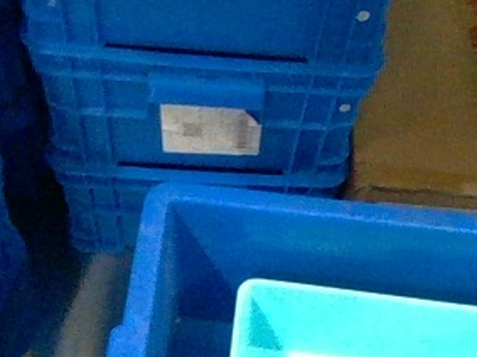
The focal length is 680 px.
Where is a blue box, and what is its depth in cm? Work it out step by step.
Pixel: (108, 95)
Edge pixels: (49, 104), (352, 122)
Size in the image = sqrt((352 - 49)**2 + (122 - 104)**2) = 304 px
True size ~ 28.5 cm
Distance = focal length * true size / size in the image = 680 * 28.5 / 304 = 63.8 cm
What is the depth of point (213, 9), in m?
0.56
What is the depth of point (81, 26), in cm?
55.8
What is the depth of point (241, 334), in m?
0.51
